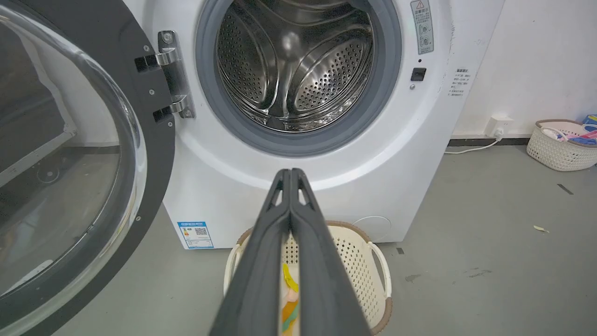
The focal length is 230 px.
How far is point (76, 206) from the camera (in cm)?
28.4
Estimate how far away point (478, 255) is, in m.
0.630
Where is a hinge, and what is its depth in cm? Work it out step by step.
Position in the image: (169, 57)
Endpoints: (159, 32), (179, 115)
Apparent span = √((179 - 159)² + (115 - 32)²) = 85 px
True span ≈ 12.7 cm
Distance = focal length × true span / apparent span = 230 × 12.7 / 85 = 34.4 cm
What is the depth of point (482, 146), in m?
1.072
